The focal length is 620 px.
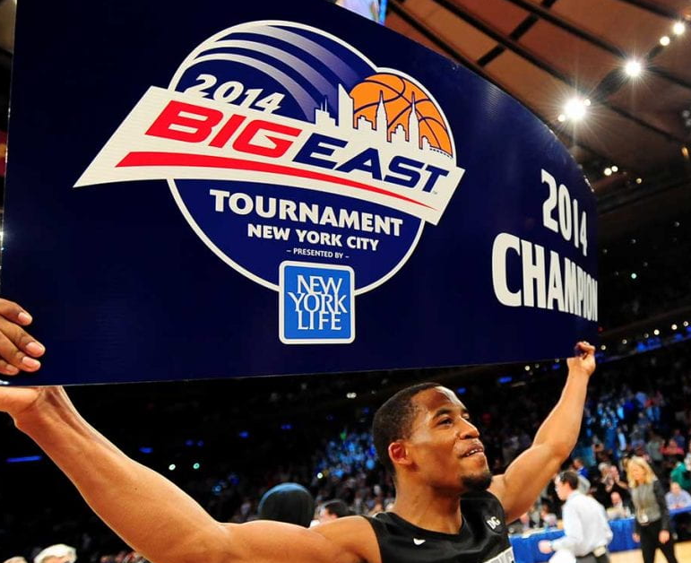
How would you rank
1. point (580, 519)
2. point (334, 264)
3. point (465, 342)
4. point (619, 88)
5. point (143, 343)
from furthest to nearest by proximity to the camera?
point (619, 88), point (580, 519), point (465, 342), point (334, 264), point (143, 343)

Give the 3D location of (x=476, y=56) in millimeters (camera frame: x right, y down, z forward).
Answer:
(2276, -3884, 10748)

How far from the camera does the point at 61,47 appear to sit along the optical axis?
100 centimetres

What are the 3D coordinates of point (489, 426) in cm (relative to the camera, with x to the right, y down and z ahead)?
(447, 448, 1882)

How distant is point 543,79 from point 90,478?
11.7 m

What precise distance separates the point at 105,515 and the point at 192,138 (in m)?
0.66

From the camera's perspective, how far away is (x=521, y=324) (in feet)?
5.58

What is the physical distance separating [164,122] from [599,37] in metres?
10.7

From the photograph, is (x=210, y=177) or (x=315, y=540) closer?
(x=210, y=177)

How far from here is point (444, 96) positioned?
150cm

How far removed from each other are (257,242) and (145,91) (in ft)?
1.01

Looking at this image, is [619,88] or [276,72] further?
[619,88]

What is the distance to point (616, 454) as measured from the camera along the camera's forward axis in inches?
565

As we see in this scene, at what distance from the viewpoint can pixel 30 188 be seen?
95 cm

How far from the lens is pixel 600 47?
10.2m

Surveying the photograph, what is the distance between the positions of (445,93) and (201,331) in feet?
2.79

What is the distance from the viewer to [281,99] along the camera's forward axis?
119 cm

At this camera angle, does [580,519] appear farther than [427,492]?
Yes

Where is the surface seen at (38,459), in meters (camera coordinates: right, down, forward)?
(-9.69, 5.64, 20.09)

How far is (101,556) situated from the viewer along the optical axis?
15.7 meters

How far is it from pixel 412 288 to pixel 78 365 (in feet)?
2.26

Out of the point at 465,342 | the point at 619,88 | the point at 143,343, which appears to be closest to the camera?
the point at 143,343

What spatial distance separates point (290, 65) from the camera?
1.22 metres
